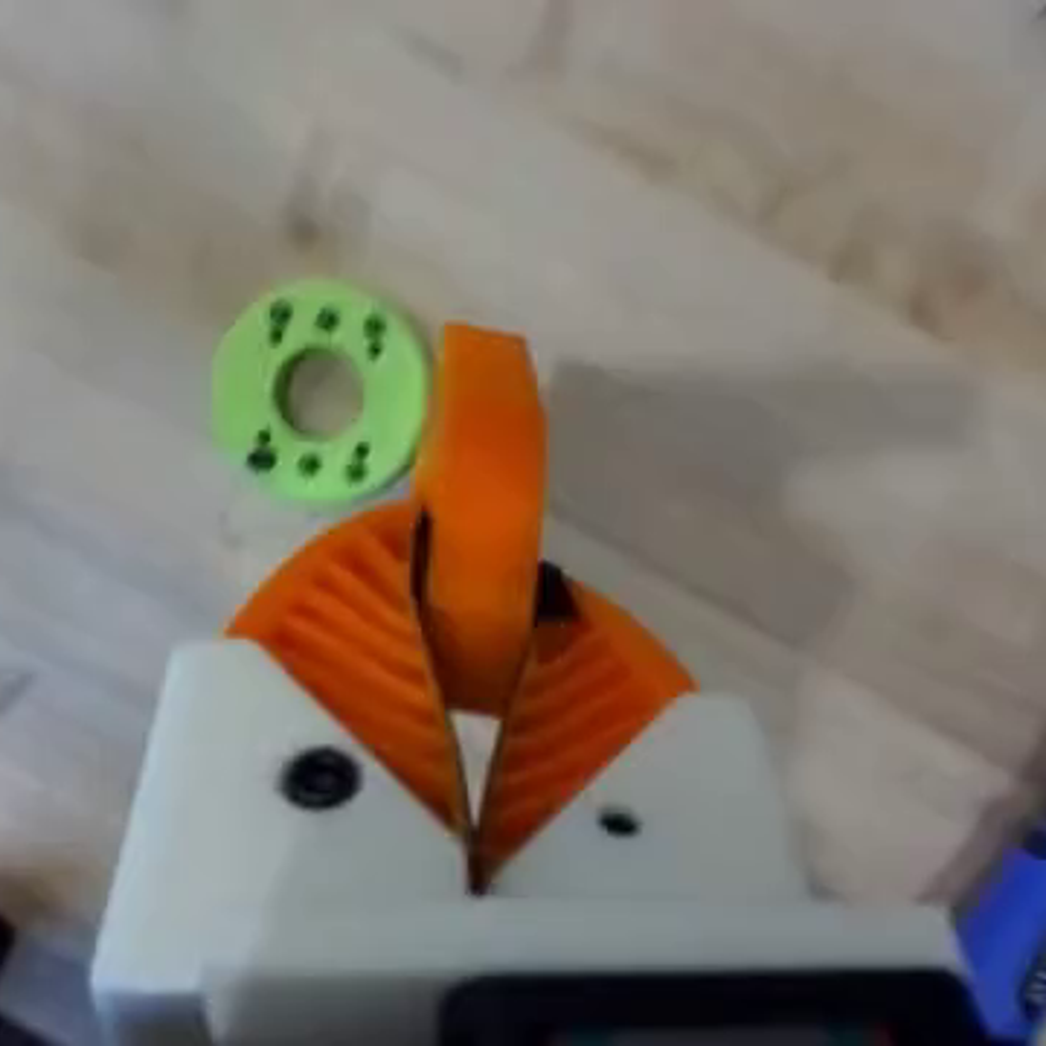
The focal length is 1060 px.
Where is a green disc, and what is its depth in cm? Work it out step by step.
Location: (318, 315)
Opposite edges: (321, 280), (321, 501)
Apparent size = 501 - 280 = 221 px
Actual size ~ 8.7 cm
Depth = focal length * actual size / apparent size = 1060 * 8.7 / 221 = 41.7 cm
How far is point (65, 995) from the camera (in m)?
0.47
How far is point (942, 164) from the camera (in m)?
0.42
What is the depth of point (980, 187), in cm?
41.7
